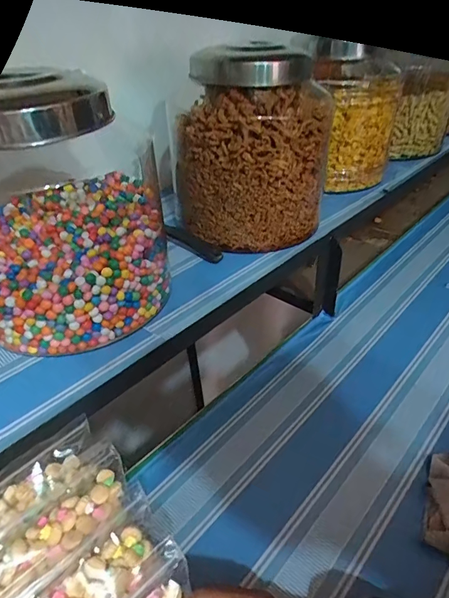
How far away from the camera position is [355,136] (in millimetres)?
835

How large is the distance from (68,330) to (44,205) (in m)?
0.209

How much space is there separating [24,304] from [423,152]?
1.076 m

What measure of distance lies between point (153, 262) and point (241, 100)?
0.867ft

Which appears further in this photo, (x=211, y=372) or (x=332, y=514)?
(x=211, y=372)

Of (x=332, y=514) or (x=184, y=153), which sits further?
(x=184, y=153)

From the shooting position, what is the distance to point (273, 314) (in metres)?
1.448

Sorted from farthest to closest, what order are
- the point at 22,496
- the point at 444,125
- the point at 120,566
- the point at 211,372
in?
the point at 211,372 → the point at 444,125 → the point at 22,496 → the point at 120,566

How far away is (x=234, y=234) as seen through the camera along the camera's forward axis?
0.666 metres

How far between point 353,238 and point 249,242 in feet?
1.537

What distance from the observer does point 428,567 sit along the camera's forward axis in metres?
0.426

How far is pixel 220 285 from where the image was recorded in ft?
2.040

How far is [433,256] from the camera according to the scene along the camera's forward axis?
36.69 inches

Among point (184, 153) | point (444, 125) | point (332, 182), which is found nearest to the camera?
point (184, 153)

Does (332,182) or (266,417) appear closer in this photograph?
(266,417)

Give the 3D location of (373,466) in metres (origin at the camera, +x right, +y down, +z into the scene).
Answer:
(0.190, 0.214, 0.530)

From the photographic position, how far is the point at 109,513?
0.398 m

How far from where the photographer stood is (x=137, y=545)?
0.357 meters

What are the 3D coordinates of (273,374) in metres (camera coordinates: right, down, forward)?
(0.081, 0.124, 0.681)

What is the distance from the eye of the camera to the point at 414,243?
957 mm

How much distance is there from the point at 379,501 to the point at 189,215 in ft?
1.597

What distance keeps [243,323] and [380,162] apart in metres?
0.717

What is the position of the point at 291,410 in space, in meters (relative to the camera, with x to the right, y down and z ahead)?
(0.107, 0.179, 0.666)
